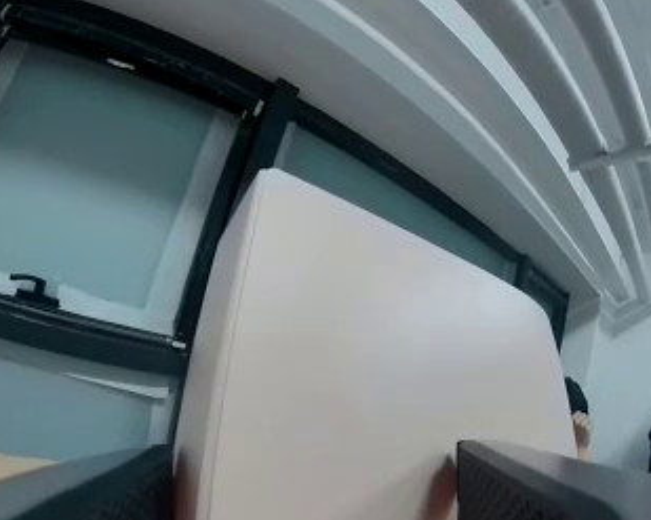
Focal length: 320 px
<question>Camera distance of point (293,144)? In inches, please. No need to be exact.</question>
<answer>Around 43 inches.</answer>
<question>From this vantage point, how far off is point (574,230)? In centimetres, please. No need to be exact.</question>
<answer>Around 162 centimetres.</answer>
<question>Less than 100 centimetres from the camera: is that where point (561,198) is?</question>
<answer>No.</answer>
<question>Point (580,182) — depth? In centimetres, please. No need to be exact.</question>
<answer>Around 133 centimetres.</answer>
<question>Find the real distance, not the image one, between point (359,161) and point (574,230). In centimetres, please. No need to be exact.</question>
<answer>Around 141 centimetres.</answer>
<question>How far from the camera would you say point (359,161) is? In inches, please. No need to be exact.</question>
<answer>Around 49 inches.</answer>
